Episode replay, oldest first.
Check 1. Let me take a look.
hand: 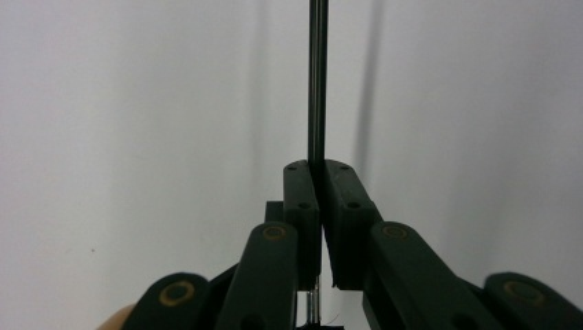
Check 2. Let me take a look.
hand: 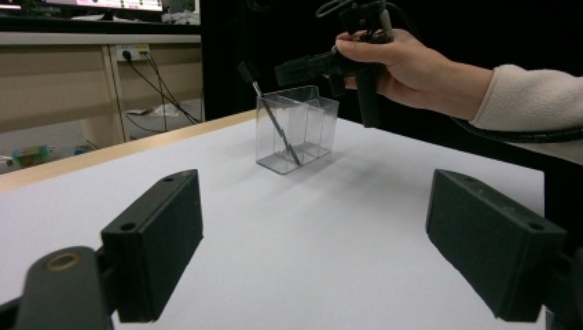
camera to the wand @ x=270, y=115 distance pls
15.7 inches

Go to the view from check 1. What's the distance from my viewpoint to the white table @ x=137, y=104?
7.4 inches

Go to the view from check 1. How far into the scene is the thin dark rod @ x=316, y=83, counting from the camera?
3.6 inches

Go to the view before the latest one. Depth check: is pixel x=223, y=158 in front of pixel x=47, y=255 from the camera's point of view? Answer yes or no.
Yes

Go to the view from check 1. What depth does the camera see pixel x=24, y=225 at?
8.6 inches

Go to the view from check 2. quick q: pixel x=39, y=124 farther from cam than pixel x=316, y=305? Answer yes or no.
Yes

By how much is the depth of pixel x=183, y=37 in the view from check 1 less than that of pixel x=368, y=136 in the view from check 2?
16.4 inches

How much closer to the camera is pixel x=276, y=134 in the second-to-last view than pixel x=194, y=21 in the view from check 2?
60.6 inches

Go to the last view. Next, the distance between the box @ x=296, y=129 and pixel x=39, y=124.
55.8 inches

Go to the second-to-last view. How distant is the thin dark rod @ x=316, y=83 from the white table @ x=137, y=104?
5.6 inches

